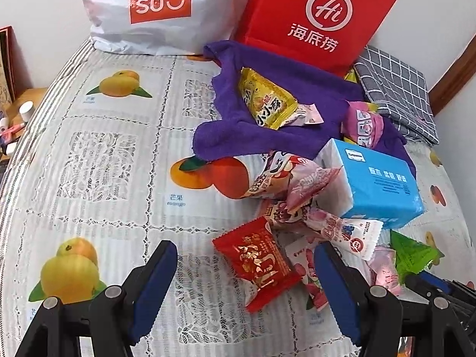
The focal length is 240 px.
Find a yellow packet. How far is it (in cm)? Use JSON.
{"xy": [265, 101], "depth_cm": 27.2}
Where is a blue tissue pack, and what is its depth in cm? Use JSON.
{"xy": [376, 181], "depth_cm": 23.6}
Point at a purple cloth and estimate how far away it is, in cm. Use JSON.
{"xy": [317, 84], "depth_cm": 41.5}
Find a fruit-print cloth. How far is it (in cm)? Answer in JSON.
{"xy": [96, 166], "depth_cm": 20.0}
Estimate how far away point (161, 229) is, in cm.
19.4
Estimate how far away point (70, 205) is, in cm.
17.3
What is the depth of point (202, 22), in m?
0.287
